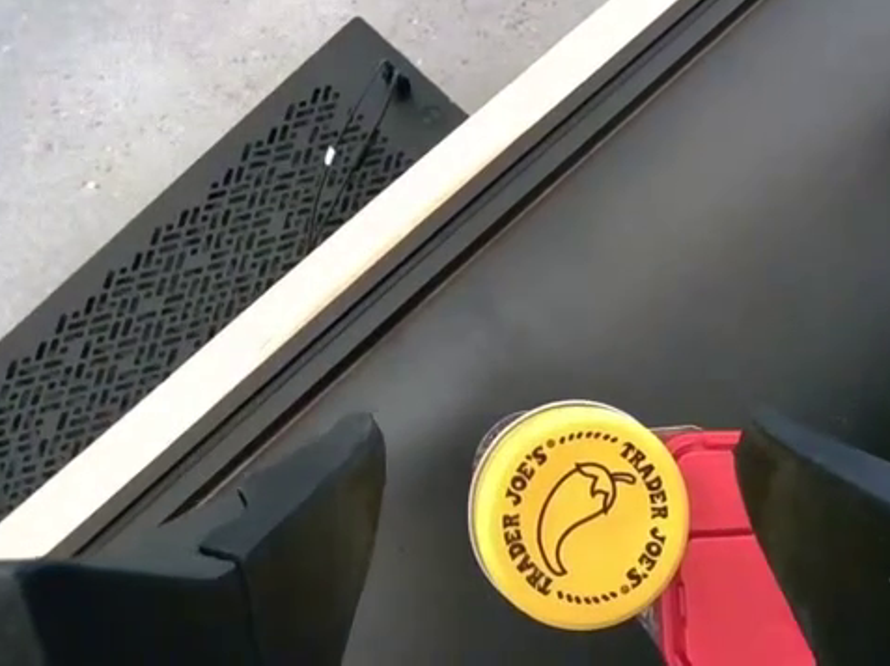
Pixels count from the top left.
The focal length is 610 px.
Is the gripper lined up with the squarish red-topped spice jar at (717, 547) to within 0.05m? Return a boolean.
false

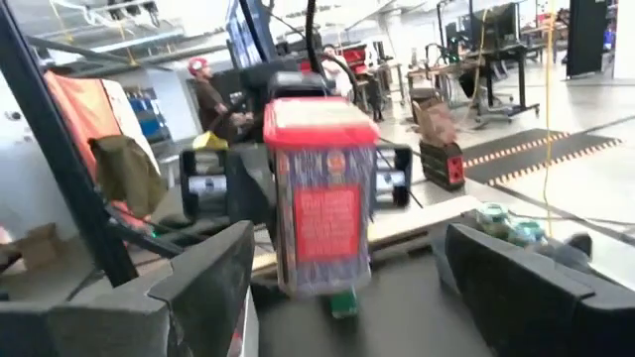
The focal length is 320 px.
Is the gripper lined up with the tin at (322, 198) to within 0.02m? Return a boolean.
true

